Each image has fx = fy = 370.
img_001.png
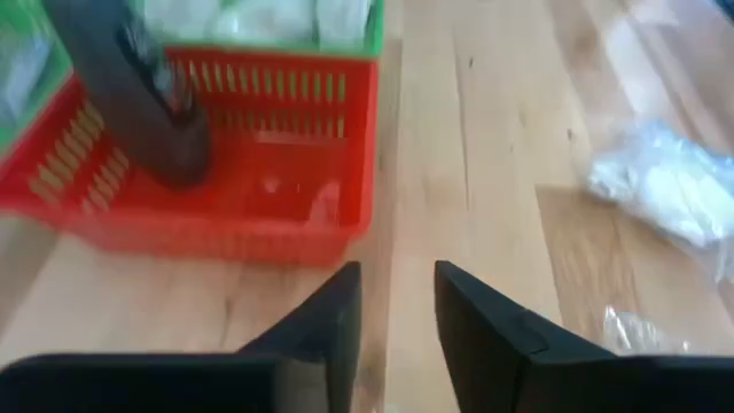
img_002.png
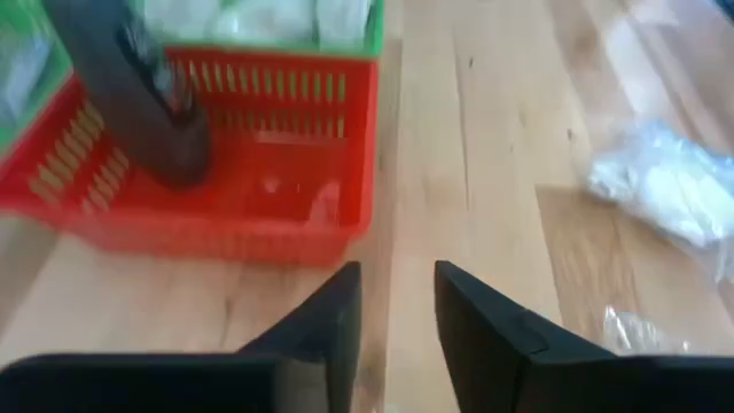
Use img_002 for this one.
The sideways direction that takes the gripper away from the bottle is right.
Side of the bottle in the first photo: left.
